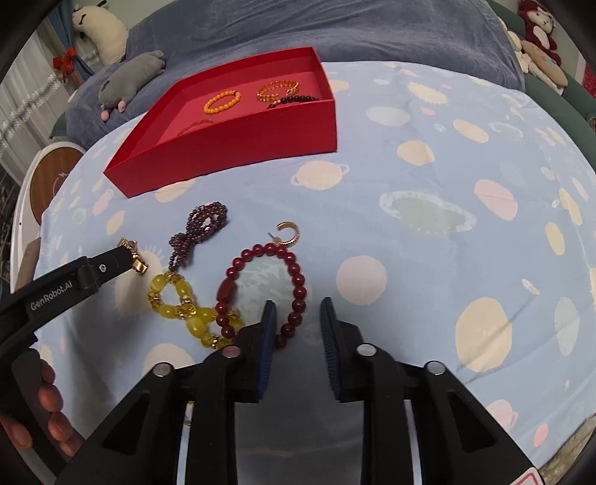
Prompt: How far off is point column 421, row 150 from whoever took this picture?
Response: Maybe 17.2 centimetres.

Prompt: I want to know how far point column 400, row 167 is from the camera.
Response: I'd say 16.5 centimetres.

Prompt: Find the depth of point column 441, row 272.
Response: About 12.2 centimetres.

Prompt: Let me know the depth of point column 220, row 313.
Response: Somewhere near 12.7 centimetres.

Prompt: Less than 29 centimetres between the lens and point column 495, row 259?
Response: Yes

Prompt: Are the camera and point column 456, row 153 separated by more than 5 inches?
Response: Yes

